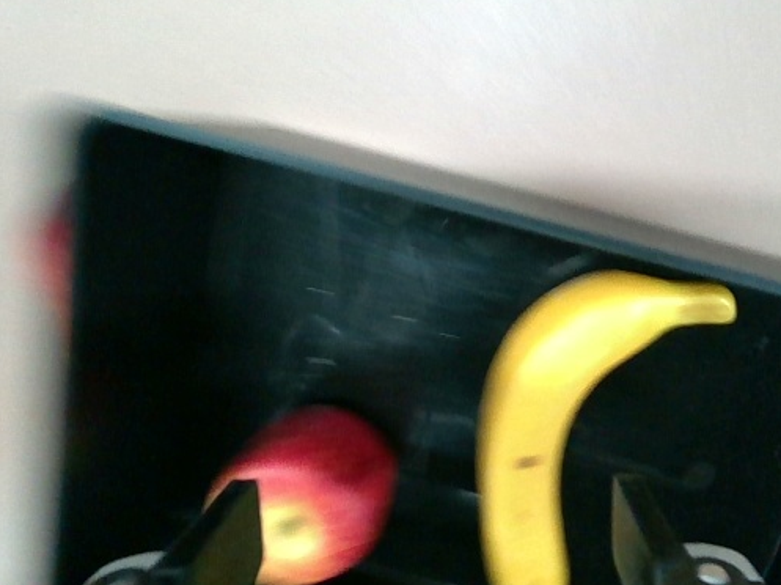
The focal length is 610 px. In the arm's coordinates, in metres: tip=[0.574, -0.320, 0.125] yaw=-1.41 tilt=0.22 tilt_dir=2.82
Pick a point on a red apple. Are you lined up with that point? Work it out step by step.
Red apple: at (322, 466)
Going straight down, the gripper lands at: (485, 318)
Gap right in the image ~ -0.063 m
Gap up in the image ~ -0.045 m
Image right, in the arm's axes = (cos(yaw), sin(yaw)) = (cos(-1.41), sin(-1.41)) = (0.160, -0.987)
Image up, in the arm's axes = (-sin(yaw), cos(yaw)) = (0.987, 0.160)
Move = gap right * image right + gap up * image up = -0.063 * (0.160, -0.987) + (-0.045) * (0.987, 0.160) = (-0.054, 0.055) m
Goal = tip + move = (0.574, -0.320) + (-0.054, 0.055) = (0.520, -0.265) m
Distance to move = sqrt((-0.054)**2 + 0.055**2) = 0.077 m
Lined up (within 0.02 m)? 0.077 >= 0.02, so no
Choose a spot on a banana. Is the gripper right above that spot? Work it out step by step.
Banana: at (594, 321)
Going straight down, the gripper lands at: (485, 318)
Gap right in the image ~ 0.046 m
Gap up in the image ~ 0.018 m
Image right, in the arm's axes = (cos(yaw), sin(yaw)) = (cos(-1.41), sin(-1.41)) = (0.160, -0.987)
Image up, in the arm's axes = (-sin(yaw), cos(yaw)) = (0.987, 0.160)
Move = gap right * image right + gap up * image up = 0.046 * (0.160, -0.987) + 0.018 * (0.987, 0.160) = (0.025, -0.043) m
Goal = tip + move = (0.574, -0.320) + (0.025, -0.043) = (0.599, -0.363) m
Distance to move = sqrt(0.025**2 + (-0.043)**2) = 0.050 m
Lined up (within 0.02 m)? 0.050 >= 0.02, so no
